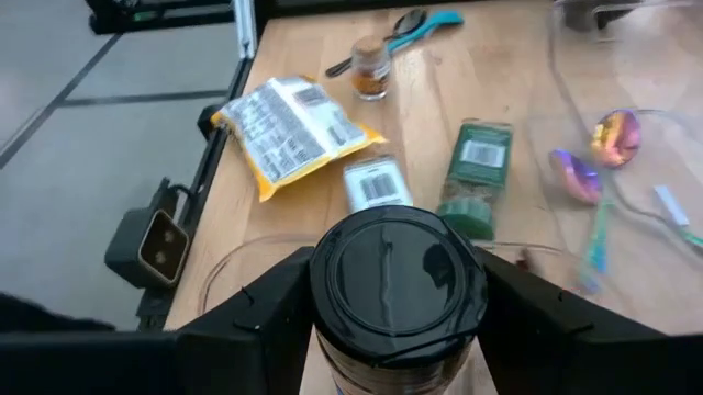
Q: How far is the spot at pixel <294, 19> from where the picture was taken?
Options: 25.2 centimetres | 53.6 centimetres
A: 53.6 centimetres
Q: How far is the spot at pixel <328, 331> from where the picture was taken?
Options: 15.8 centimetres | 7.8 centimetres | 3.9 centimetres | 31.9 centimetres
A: 7.8 centimetres
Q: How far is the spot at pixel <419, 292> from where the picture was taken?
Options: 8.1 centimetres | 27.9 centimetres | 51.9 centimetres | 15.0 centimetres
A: 8.1 centimetres
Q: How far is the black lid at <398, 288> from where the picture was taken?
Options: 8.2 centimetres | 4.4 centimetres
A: 8.2 centimetres
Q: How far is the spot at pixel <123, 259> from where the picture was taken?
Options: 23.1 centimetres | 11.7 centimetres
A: 23.1 centimetres
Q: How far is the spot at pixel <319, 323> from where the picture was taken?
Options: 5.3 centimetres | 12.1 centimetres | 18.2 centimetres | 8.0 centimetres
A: 8.0 centimetres
